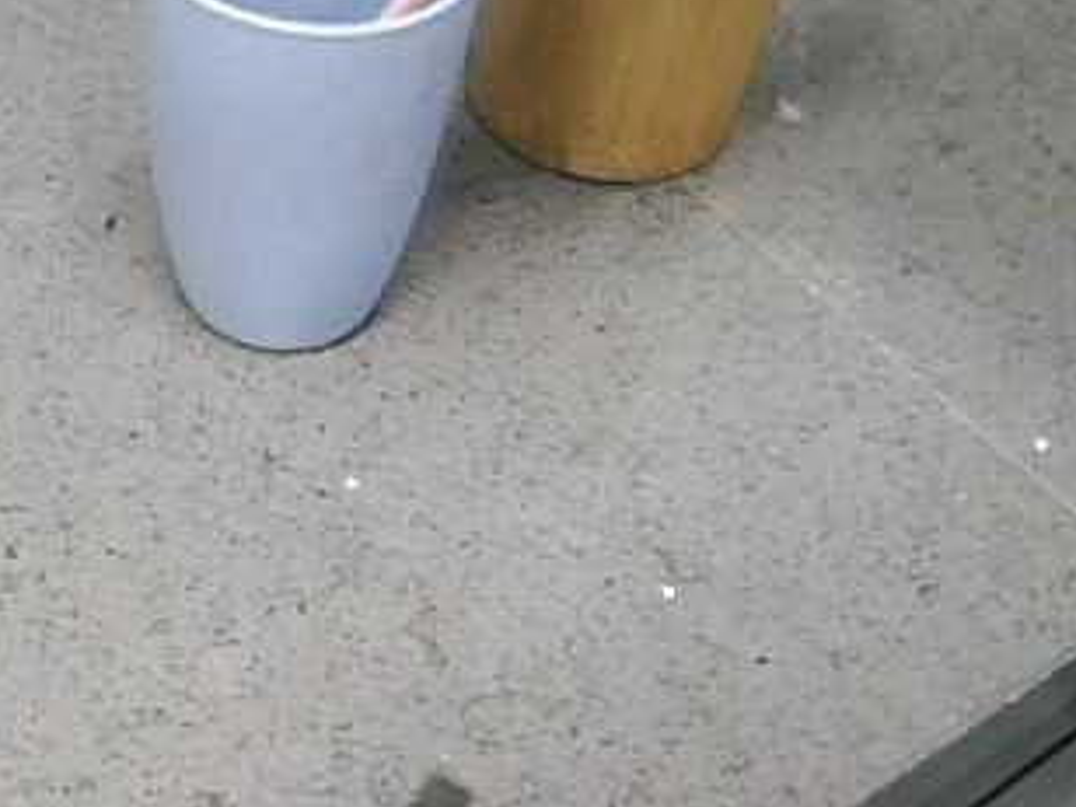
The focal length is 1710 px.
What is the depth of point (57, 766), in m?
0.368
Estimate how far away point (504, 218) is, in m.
0.485
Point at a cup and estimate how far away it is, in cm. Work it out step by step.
Pixel: (298, 124)
Edge pixels: (148, 106), (455, 106)
Size in the image = 455 - 148 = 307 px
Real size ≈ 7.0 cm
Depth = focal length * real size / size in the image = 1710 * 7.0 / 307 = 39.0 cm
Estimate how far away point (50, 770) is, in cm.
36.7
